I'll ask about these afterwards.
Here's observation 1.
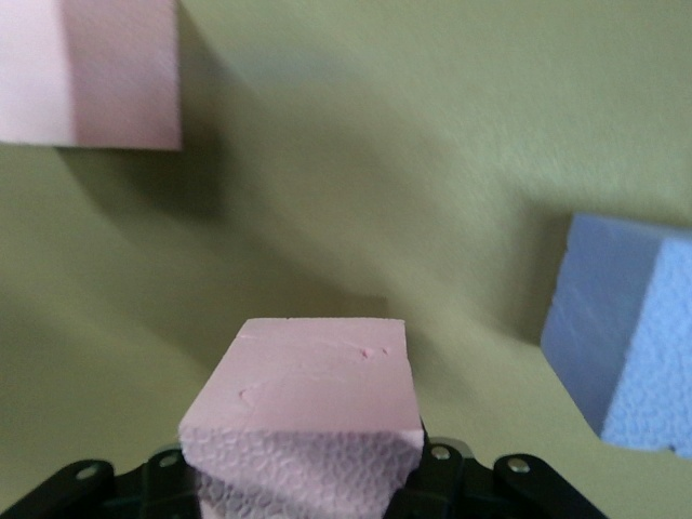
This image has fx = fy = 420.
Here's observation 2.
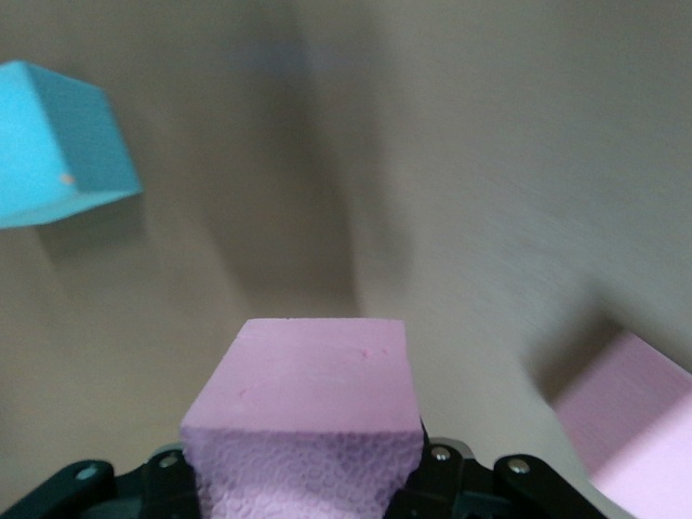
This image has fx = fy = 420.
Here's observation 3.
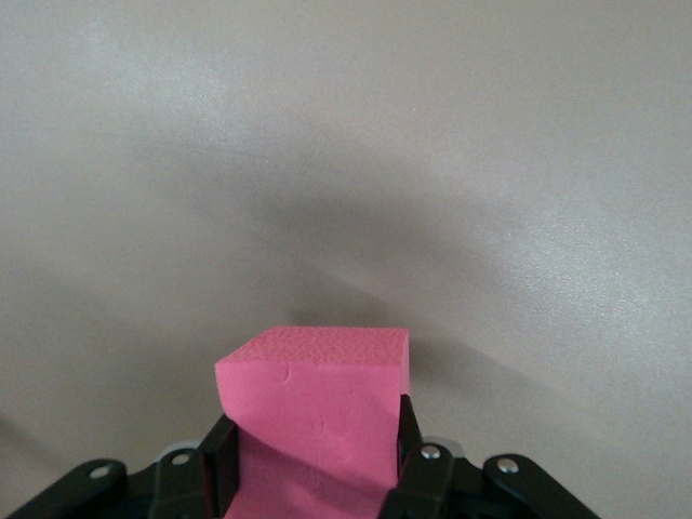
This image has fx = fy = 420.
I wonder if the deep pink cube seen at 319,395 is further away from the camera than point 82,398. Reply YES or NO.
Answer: NO
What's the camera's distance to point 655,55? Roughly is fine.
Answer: Roughly 18 cm.
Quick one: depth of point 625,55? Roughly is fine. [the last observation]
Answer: 19 cm.
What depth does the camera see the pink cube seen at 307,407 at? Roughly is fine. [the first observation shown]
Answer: Depth: 11 cm.
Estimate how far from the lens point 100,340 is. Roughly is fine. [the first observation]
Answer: About 20 cm from the camera.
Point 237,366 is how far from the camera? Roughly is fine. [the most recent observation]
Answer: I'd say 13 cm.
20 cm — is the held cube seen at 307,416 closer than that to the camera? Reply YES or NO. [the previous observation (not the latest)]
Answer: YES
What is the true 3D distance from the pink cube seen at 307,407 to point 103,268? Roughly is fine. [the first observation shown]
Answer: 14 cm or so.
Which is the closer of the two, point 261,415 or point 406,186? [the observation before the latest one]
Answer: Looks like point 261,415.
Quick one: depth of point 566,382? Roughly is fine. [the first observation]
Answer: Around 14 cm.
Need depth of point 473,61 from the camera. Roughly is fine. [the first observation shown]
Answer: Roughly 15 cm.
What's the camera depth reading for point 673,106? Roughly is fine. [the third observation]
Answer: The depth is 18 cm.
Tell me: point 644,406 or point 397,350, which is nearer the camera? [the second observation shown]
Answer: Point 397,350 is the nearer one.
